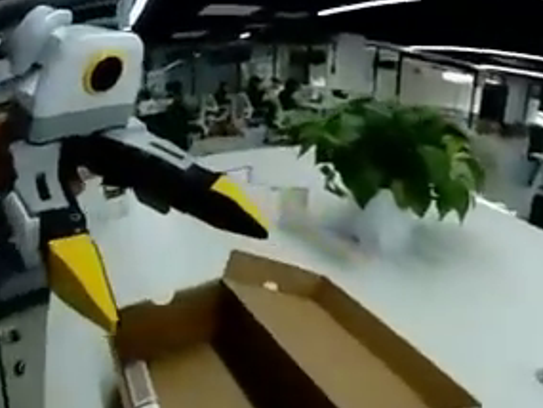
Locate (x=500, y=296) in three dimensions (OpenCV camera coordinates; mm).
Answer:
(392, 142, 602)

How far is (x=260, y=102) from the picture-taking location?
6.403m

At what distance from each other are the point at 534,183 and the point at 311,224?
13.259ft

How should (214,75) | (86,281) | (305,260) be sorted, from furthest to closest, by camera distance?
1. (214,75)
2. (305,260)
3. (86,281)

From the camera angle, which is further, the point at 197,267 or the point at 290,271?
the point at 197,267

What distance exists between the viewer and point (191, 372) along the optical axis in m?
0.443

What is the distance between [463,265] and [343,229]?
0.276 metres

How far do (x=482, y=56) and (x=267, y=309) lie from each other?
6.666 meters

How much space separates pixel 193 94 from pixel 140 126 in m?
6.640

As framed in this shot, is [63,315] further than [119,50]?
Yes

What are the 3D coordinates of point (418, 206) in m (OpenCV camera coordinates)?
(0.262, -0.002, 0.703)

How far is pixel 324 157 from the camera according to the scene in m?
0.762

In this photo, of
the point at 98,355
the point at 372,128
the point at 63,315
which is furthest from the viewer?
the point at 372,128

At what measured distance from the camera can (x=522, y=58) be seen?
16.832 feet

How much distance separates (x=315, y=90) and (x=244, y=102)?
43.74 inches

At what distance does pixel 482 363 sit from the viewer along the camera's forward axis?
436mm

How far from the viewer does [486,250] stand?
31.13 inches

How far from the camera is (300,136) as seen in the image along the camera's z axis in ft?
2.575

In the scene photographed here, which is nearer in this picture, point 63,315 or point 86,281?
point 86,281

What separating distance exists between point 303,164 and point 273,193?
1.389 ft

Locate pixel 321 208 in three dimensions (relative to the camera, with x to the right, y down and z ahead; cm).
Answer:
(12.4, 1.2, 102.3)

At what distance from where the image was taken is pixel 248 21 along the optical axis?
21.248 ft

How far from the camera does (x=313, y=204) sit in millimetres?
1060
